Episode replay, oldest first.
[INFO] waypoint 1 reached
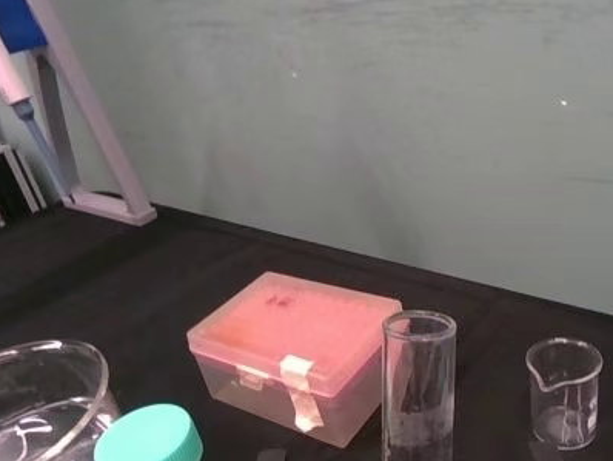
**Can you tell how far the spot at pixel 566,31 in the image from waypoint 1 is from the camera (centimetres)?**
61

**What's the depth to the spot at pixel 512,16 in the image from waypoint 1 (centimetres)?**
64

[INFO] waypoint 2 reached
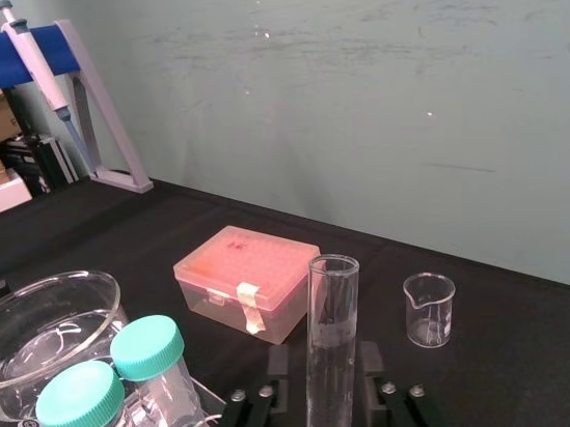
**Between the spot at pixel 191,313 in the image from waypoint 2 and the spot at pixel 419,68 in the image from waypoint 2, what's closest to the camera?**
spot at pixel 191,313 in the image from waypoint 2

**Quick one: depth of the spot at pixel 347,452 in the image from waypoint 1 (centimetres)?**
35

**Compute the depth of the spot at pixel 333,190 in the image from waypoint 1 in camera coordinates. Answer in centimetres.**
96

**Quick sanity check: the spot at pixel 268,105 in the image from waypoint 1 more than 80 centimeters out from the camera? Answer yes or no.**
Yes.

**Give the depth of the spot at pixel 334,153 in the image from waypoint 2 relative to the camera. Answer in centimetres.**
82

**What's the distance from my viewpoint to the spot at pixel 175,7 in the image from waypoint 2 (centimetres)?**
90

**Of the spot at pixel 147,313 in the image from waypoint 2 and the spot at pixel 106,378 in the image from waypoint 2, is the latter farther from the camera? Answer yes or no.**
No.

